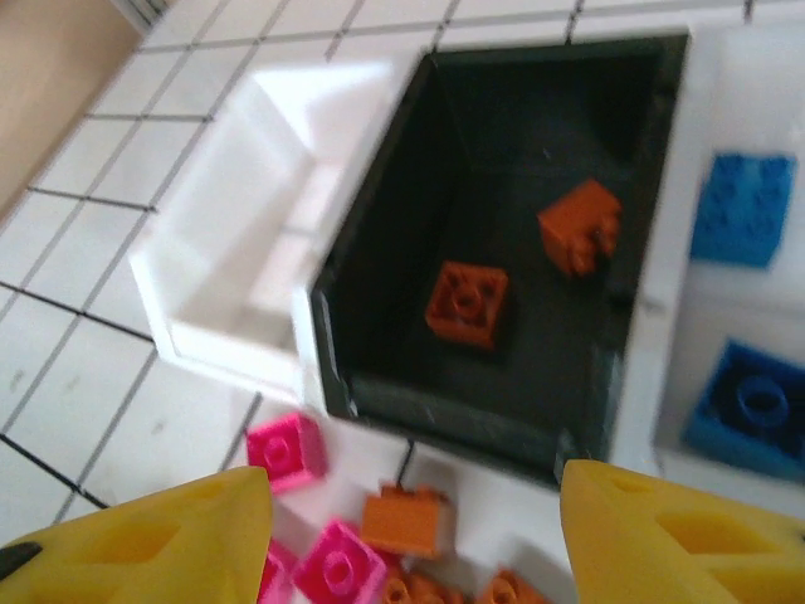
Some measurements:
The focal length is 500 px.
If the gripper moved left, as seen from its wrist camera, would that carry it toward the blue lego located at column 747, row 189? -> no
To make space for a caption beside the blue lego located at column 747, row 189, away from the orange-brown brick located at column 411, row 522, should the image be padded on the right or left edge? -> right
